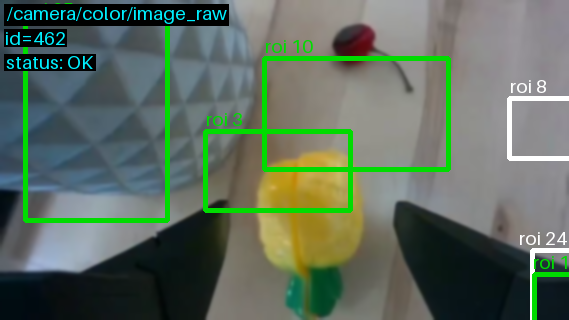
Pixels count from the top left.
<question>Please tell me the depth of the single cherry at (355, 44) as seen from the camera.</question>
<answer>approximately 15.5 cm</answer>
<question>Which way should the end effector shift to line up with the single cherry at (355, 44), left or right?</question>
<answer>right</answer>
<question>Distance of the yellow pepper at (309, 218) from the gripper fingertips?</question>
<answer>approximately 0.7 cm</answer>
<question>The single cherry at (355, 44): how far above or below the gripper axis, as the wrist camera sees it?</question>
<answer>up by 6.3 cm</answer>
